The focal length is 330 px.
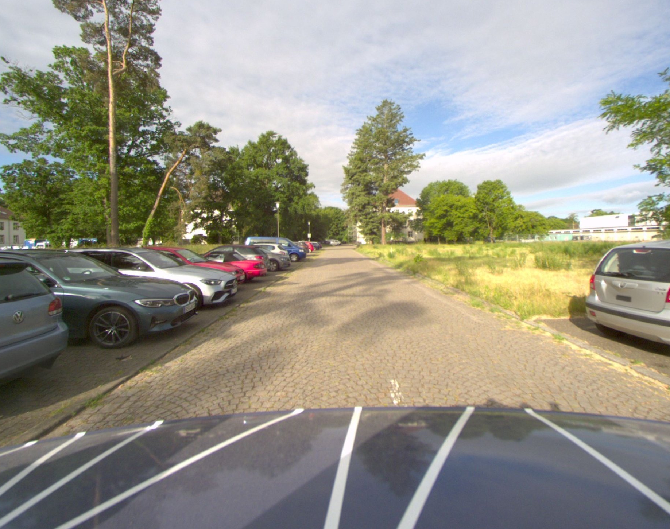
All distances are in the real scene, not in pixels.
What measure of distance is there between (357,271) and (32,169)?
70816 mm

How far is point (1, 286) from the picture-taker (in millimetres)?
3711

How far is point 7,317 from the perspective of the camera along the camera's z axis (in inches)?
138

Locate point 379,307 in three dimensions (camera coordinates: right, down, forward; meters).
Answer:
(1.10, 1.04, 8.06)

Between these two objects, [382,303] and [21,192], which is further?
[21,192]

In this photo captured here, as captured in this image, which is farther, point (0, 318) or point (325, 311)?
point (325, 311)

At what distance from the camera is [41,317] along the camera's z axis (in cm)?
390

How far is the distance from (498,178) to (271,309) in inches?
2224

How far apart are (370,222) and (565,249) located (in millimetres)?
46949

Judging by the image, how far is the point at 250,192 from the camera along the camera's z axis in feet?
218

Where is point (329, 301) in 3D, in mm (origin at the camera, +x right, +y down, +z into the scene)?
(-127, 993, 9158)

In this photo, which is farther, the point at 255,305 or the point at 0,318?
the point at 255,305

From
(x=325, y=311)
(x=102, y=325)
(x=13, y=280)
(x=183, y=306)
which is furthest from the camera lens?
(x=325, y=311)

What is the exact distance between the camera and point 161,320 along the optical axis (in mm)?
5498

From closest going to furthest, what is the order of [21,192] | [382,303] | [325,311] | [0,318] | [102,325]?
1. [0,318]
2. [102,325]
3. [325,311]
4. [382,303]
5. [21,192]

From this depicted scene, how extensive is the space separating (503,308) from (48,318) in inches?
304

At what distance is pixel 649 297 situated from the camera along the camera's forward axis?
3.79 meters

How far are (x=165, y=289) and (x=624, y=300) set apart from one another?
7.30 m

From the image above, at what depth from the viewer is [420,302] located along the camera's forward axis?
8.64 meters

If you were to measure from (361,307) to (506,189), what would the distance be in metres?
57.1

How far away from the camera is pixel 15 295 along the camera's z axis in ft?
12.4

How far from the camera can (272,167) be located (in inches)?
3143

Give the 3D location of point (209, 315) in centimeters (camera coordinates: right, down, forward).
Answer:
(-292, 118, 820)
